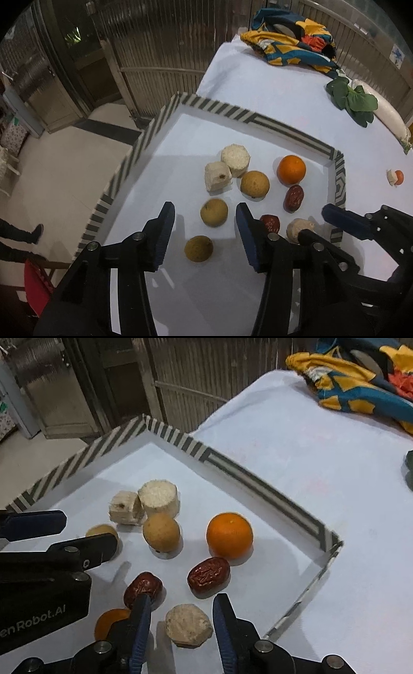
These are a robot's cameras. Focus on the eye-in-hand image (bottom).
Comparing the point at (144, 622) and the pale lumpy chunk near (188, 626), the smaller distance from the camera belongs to the point at (144, 622).
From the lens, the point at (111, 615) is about 118 mm away.
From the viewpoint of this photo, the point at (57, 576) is 74 mm away.
